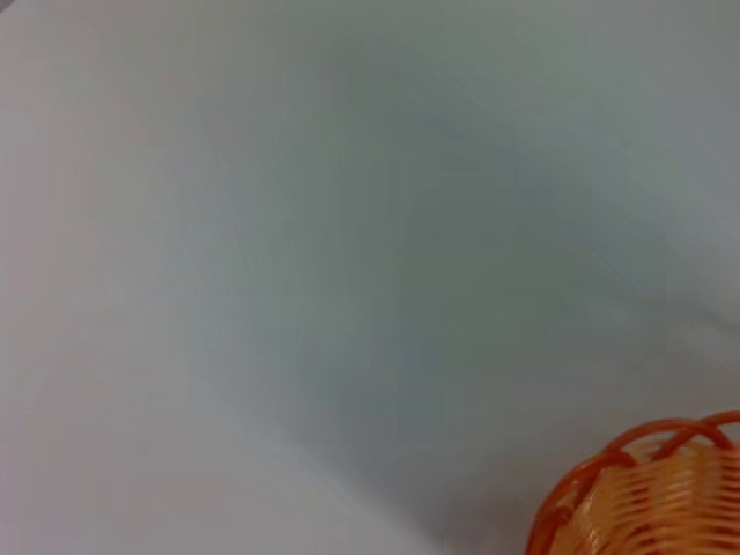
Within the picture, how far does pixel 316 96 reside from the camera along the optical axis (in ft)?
0.943

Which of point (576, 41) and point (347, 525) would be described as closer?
point (347, 525)

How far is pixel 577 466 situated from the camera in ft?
0.762

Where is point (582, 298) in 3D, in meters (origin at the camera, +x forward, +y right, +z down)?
(0.258, 0.080, 0.007)

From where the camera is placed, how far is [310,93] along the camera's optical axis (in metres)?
0.288

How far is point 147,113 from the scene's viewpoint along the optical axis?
28.6 cm

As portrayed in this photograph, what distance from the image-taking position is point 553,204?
0.889ft

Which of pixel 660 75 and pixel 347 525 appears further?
pixel 660 75

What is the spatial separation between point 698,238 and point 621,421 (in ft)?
0.253

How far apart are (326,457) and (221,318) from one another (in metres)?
0.063

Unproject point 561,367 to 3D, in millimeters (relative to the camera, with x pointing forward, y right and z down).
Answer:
(250, 70, 31)

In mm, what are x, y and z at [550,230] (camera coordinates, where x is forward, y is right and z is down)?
(267, 71, -19)

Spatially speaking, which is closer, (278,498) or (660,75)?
(278,498)

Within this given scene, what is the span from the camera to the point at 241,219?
0.270 meters

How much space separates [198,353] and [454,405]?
0.093 metres

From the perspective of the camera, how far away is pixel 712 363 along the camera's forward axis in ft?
0.821

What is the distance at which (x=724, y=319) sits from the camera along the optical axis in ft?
0.838

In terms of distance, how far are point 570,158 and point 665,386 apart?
0.093 metres

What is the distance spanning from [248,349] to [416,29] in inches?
5.99

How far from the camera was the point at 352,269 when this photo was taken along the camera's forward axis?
262 millimetres

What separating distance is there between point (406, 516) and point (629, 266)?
0.122 meters
